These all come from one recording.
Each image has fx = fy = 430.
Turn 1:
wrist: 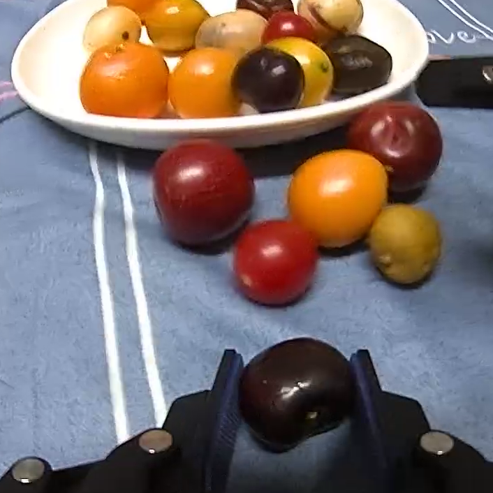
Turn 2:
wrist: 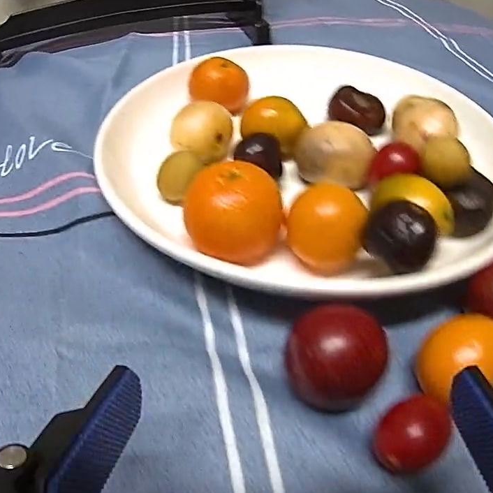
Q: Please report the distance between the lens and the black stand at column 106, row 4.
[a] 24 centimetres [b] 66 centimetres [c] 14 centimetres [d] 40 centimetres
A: [d]
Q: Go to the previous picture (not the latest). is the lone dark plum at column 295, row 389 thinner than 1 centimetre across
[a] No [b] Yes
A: [a]
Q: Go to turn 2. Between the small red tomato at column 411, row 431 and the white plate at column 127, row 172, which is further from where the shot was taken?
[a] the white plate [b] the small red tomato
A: [a]
